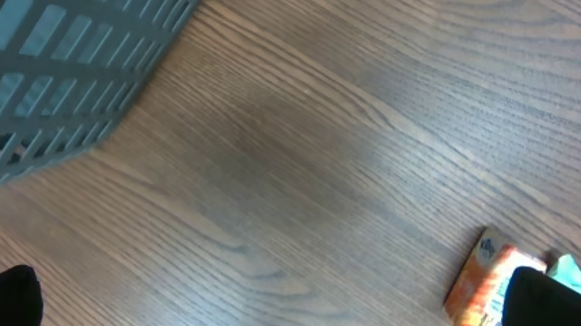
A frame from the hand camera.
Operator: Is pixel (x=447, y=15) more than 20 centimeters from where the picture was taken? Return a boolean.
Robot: True
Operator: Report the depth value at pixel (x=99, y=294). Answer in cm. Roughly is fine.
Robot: 40
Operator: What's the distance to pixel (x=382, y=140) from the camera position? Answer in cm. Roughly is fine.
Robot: 36
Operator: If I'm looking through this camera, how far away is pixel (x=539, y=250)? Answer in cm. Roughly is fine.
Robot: 35
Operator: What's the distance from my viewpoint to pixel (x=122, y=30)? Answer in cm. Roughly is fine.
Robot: 26
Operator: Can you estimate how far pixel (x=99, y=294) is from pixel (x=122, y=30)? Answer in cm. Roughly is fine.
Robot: 26
